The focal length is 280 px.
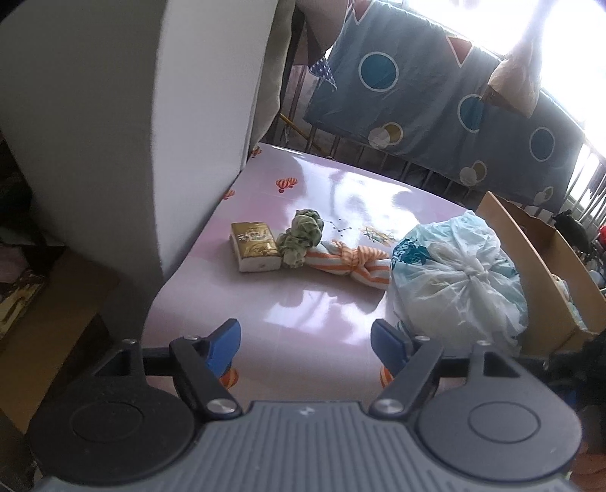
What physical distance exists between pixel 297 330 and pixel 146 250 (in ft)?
0.676

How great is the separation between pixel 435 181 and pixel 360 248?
1441 millimetres

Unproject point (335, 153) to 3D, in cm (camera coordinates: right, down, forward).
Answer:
(15.9, -62.1, 159.4)

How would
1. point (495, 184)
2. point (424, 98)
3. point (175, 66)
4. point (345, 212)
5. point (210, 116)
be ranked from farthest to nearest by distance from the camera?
point (495, 184), point (424, 98), point (345, 212), point (210, 116), point (175, 66)

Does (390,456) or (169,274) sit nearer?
(390,456)

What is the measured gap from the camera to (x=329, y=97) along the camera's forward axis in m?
1.308

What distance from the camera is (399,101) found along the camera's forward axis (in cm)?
125.3

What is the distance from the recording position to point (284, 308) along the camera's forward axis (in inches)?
12.42

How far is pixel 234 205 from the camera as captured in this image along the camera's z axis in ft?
1.469

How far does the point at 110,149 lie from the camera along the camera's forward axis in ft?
0.720

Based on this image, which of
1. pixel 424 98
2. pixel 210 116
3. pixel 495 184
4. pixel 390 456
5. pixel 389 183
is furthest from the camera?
pixel 495 184

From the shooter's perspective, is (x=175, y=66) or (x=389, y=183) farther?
(x=389, y=183)

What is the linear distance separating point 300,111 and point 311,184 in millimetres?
1138

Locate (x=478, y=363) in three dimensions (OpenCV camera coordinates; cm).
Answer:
(5.4, 3.3, 7.3)

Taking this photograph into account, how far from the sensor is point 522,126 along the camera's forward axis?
44.24 inches

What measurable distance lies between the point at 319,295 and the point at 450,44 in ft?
4.877

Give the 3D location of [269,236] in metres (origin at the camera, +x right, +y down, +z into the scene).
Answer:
(-0.052, -0.028, 0.370)

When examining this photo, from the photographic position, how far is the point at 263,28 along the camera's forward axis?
0.326 meters

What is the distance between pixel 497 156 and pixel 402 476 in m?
1.760

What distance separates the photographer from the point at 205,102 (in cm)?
28.1

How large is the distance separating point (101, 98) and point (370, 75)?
1.378 metres

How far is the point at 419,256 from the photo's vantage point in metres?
0.393

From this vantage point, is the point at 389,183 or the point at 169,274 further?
the point at 389,183
